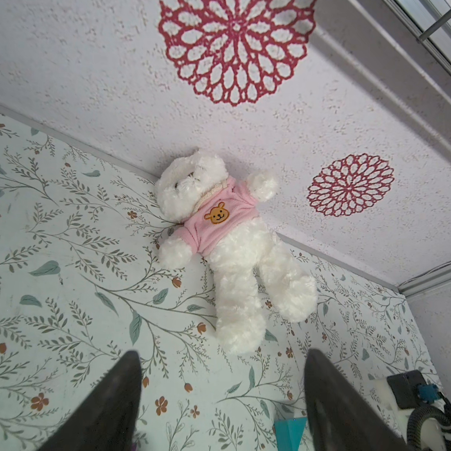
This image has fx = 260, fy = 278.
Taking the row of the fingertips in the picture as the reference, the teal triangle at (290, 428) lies below it.
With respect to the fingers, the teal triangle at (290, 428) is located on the right.
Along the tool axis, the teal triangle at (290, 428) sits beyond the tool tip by 13 centimeters.
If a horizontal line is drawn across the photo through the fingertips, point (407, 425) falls below it.
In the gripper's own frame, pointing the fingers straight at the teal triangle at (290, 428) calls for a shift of 9 centimeters to the right and 32 centimeters down.
